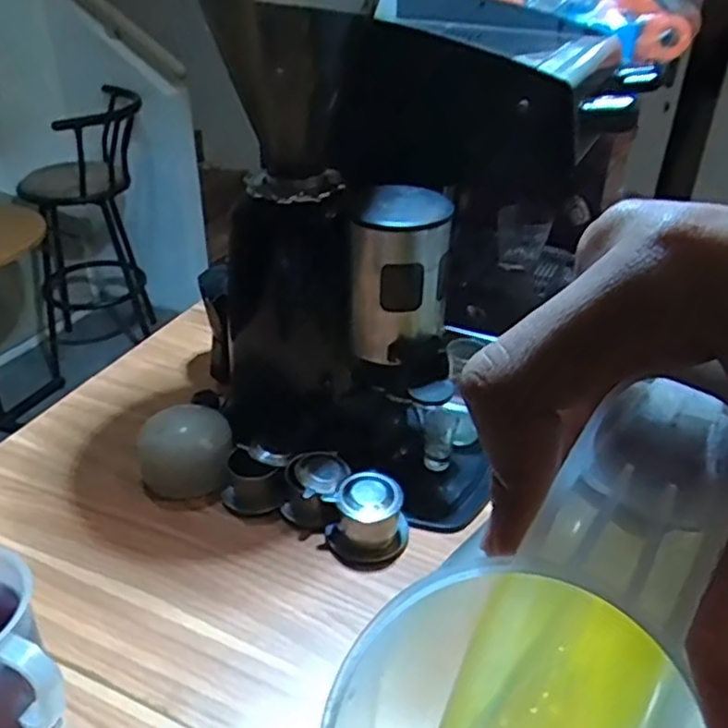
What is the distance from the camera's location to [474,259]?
1.06 m

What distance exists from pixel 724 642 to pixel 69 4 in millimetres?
2858

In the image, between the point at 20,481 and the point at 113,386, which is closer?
the point at 20,481

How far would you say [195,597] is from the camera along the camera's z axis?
2.385 feet

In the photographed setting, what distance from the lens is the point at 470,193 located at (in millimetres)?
948

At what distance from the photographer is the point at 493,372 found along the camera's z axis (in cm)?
14.2

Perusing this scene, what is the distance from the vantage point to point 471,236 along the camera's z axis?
3.356 ft

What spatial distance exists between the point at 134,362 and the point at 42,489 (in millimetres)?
290

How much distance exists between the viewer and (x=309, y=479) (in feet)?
2.61

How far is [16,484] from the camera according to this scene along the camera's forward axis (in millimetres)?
855

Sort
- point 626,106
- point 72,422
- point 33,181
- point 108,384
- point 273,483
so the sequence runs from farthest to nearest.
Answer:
point 33,181
point 108,384
point 72,422
point 273,483
point 626,106

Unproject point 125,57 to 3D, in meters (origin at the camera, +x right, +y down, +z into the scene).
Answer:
(-0.875, -1.123, 2.580)

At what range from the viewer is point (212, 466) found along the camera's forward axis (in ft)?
2.74

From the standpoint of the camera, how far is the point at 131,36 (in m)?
2.59

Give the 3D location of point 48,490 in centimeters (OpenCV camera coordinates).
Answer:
(-38.2, 15.3, 85.3)

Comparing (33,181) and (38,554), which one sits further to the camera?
(33,181)

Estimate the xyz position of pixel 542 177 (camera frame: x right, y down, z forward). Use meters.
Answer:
(0.240, -0.250, 0.945)

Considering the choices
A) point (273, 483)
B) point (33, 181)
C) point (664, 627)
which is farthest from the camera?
point (33, 181)

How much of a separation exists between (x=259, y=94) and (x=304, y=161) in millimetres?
84

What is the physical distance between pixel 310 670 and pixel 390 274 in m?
0.40

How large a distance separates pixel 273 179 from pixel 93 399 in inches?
17.93

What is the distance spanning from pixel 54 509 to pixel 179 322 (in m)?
0.42

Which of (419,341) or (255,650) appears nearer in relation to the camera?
(255,650)
